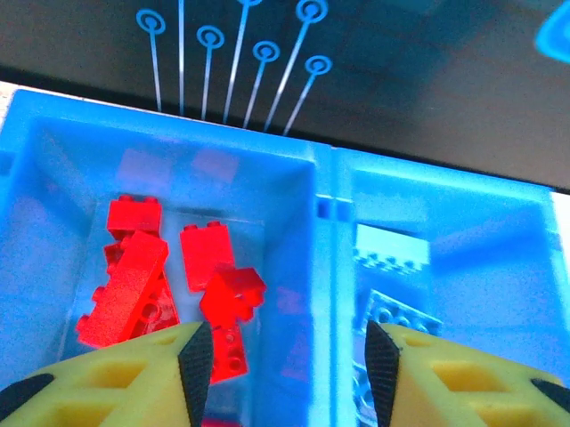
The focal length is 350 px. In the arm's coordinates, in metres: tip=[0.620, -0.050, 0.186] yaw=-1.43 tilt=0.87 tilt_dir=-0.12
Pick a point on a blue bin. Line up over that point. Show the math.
Blue bin: at (341, 229)
Where the gripper would land: (224, 340)
Error right in the image ≈ 0.043 m
Error up in the image ≈ 0.054 m
Image right, in the arm's axes = (cos(yaw), sin(yaw)) = (cos(-1.43), sin(-1.43)) = (0.140, -0.990)
Image up, in the arm's axes = (-sin(yaw), cos(yaw)) = (0.990, 0.140)
Move = error right · image right + error up · image up = 0.043 · (0.140, -0.990) + 0.054 · (0.990, 0.140) = (0.059, -0.035) m
Target = tip + move = (0.620, -0.050) + (0.059, -0.035) = (0.679, -0.085) m
Distance to move = √(0.059² + (-0.035)²) = 0.069 m
Already lined up (within 0.02 m)? 0.069 ≥ 0.02, so no
